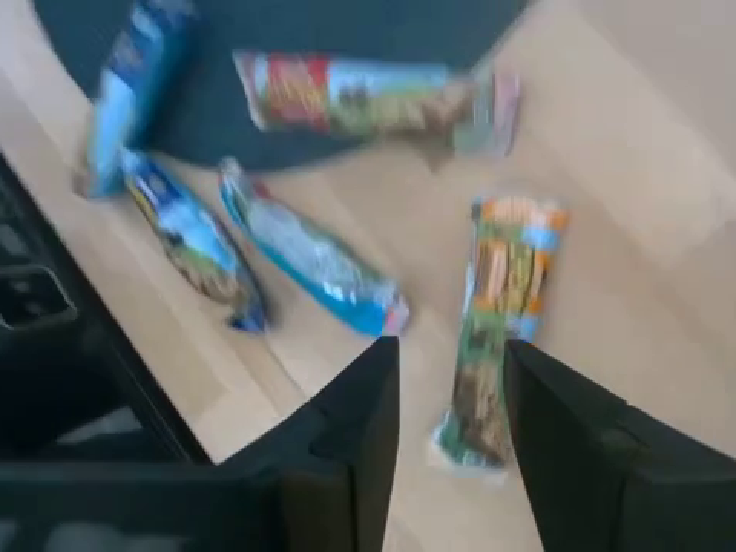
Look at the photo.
Please report the distance between the lens and pixel column 213, row 437. In millimetres, please.

325 millimetres from the camera.

How far is pixel column 126, row 402 from me, looking through this camera in millimetres?

I'd say 349 millimetres.

Between pixel column 454, row 39 and pixel column 48, row 422, which is further from where the shot was taken?

Pixel column 48, row 422 is the more distant one.

Can you tell how far pixel column 584, row 192 is from the camera in millimetres?

Roughly 213 millimetres.

Range to pixel column 690, row 158 in millimetres?

It's 195 millimetres away.

distance camera pixel column 463, row 313
In millimetres, please.

It's about 225 millimetres away.

Give the 3D distance separating pixel column 126, row 402 and pixel column 213, row 437. In millimetres, please.

72 millimetres

What's the distance between pixel column 690, row 158 and pixel column 584, row 192 in millimetres?

roughly 43 millimetres

